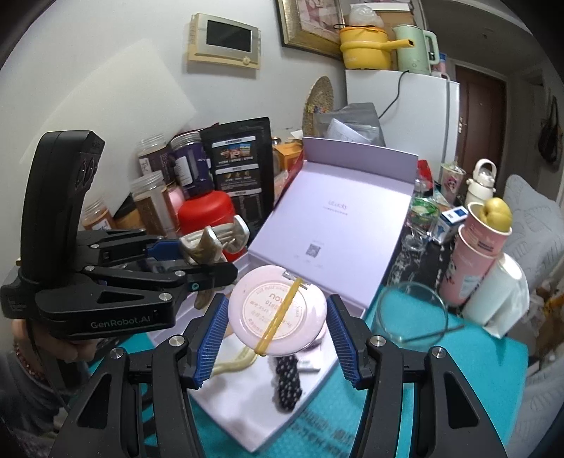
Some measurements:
(1) Next: depth of the spot at pixel column 260, row 207 minus depth of the spot at pixel column 218, row 213. Measure in cm. No need to be exact.
Solution: Looks like 10 cm.
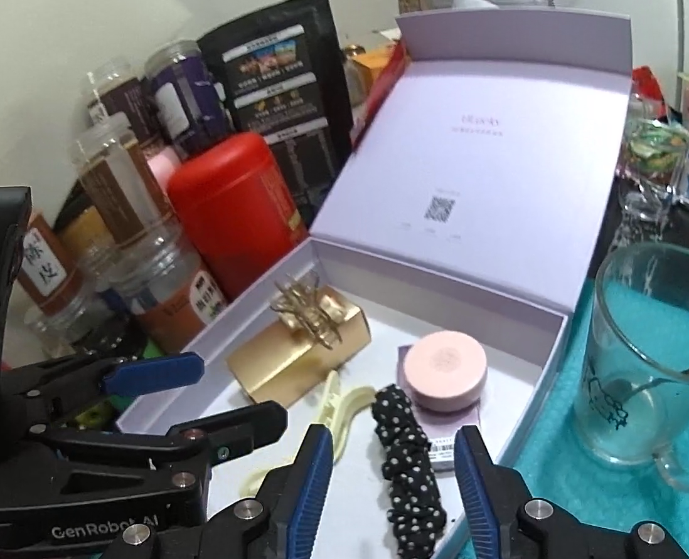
(2) Next: depth of the spot at pixel column 176, row 100 minus depth of the spot at pixel column 364, row 403. Measure in cm. No need to be exact.
Solution: Looks like 6 cm.
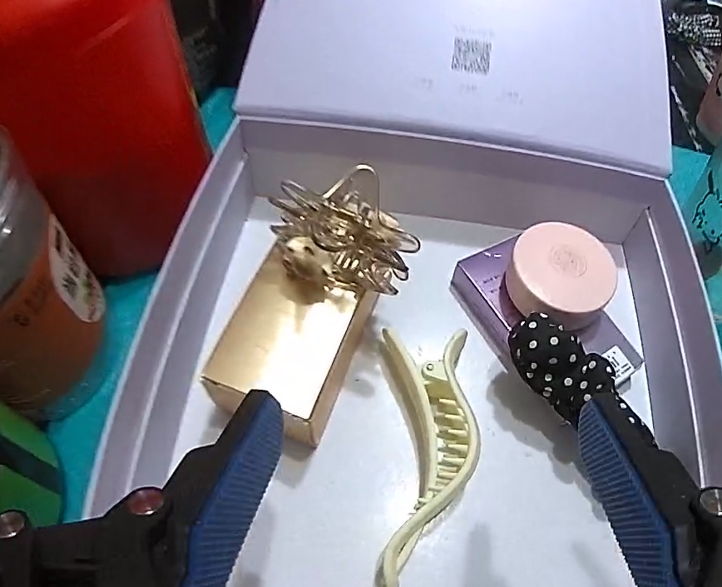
(3) Next: depth of the spot at pixel column 542, row 129 minus depth of the spot at pixel column 291, row 391. Measure in cm. No need to be exact.
Solution: Looks like 5 cm.
